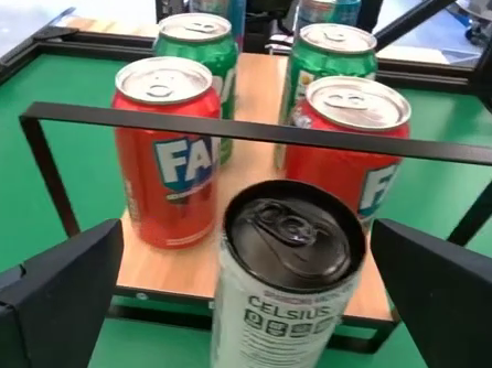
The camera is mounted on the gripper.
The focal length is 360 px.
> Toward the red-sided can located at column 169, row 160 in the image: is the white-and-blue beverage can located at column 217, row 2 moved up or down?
down
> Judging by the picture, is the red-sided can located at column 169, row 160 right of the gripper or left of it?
left
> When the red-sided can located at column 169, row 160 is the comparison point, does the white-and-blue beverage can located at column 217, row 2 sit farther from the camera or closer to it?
farther
